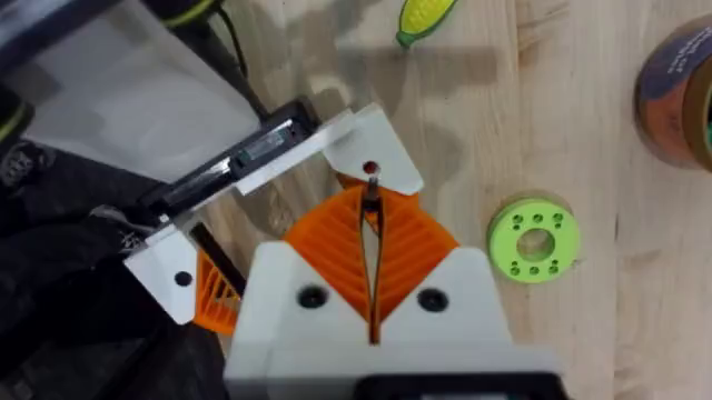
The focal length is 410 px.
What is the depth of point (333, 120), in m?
0.216
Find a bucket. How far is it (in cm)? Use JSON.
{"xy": [673, 106], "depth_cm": 32.8}
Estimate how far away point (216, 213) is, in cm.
43.0
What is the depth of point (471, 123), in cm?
39.6
